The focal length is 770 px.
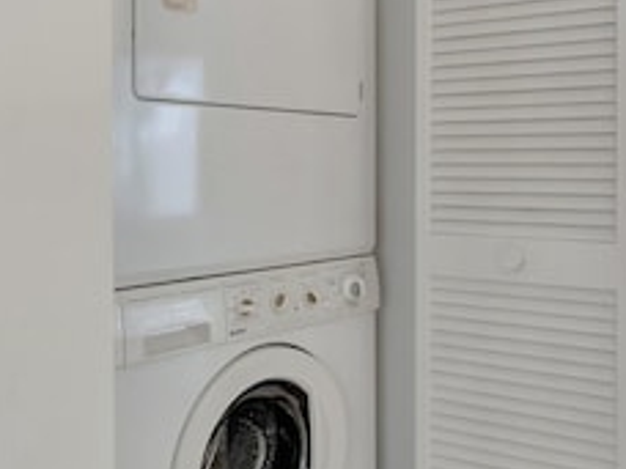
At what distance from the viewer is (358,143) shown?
5.96ft

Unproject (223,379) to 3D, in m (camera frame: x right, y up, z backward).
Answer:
(-0.16, -0.27, -1.54)

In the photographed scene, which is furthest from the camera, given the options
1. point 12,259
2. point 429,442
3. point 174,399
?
point 429,442

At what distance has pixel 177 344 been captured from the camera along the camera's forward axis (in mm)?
1443

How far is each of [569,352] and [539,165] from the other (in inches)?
15.2

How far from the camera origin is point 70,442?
1054 mm

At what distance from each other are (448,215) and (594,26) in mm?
510

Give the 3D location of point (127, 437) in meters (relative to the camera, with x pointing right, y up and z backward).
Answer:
(-0.30, -0.34, -1.41)

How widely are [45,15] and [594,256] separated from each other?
1.06m

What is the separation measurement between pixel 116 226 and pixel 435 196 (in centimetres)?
69

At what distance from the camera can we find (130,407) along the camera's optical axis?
141 cm

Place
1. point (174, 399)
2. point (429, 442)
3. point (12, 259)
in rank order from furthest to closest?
point (429, 442)
point (174, 399)
point (12, 259)

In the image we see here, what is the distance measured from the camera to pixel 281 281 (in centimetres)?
164

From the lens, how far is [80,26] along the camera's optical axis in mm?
1021

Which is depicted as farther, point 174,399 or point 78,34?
point 174,399

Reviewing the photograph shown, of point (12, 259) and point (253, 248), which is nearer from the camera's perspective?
point (12, 259)

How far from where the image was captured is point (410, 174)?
1.85 m

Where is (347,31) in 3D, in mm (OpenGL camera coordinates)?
(88, 476, -1762)

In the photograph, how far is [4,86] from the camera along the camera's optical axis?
3.13 ft

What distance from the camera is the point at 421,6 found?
167 cm

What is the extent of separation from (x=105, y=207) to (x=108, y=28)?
0.24m

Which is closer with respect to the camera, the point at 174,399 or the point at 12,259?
the point at 12,259

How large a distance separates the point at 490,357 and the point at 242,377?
52 centimetres
